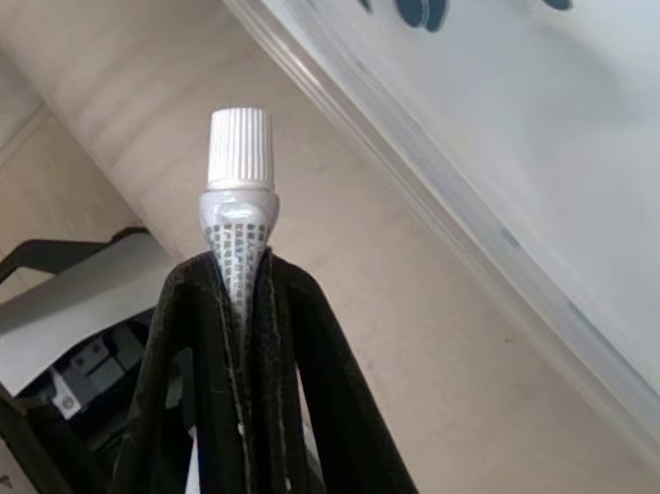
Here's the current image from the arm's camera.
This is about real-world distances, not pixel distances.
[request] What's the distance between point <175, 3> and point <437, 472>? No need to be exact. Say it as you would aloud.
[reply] Seventeen centimetres.
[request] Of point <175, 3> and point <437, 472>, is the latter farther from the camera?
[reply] No.
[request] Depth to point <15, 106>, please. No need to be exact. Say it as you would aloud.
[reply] One hundred twenty-four centimetres.
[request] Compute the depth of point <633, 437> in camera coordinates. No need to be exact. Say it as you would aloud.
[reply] Twenty-two centimetres.
